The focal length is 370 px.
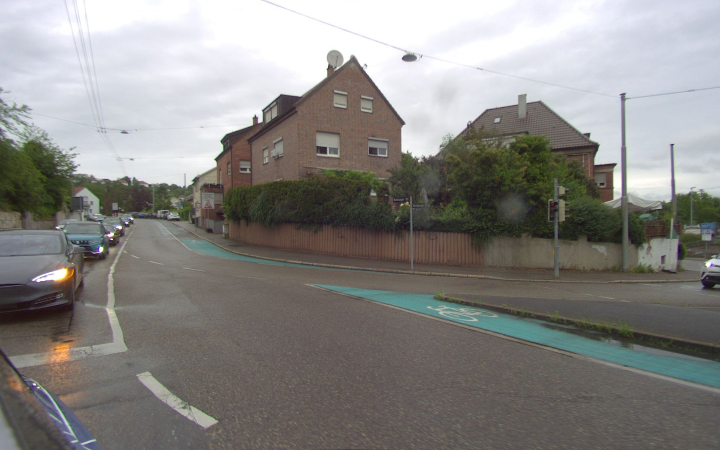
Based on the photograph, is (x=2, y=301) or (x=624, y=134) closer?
(x=2, y=301)

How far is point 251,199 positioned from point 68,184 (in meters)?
38.8

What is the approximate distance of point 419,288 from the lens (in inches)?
429

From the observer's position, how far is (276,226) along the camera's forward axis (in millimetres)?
22569

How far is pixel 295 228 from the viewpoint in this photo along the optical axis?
2177cm

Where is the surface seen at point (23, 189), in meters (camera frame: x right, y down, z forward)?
(-33.64, -3.42, 38.00)

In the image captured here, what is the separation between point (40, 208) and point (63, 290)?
45.0m

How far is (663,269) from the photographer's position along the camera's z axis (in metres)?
21.0

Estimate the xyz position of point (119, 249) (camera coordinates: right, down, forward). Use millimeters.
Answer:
(-14798, 1616, 23607)

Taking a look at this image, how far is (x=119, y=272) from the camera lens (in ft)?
42.6

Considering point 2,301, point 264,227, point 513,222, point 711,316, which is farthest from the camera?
point 264,227

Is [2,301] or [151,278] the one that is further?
[151,278]

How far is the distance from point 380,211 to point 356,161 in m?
8.69

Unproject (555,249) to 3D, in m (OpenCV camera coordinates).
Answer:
(9.78, 1.24, 18.23)

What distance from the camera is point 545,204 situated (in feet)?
58.7

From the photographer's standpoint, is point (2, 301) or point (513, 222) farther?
point (513, 222)

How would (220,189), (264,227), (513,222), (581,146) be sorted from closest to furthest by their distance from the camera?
(513,222)
(264,227)
(581,146)
(220,189)

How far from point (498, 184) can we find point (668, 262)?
1314 cm

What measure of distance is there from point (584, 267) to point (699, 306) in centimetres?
1126

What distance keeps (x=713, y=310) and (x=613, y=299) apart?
2.16 meters

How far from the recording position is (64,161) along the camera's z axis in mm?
47425

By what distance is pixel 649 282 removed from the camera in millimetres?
15043

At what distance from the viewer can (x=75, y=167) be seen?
49254 mm
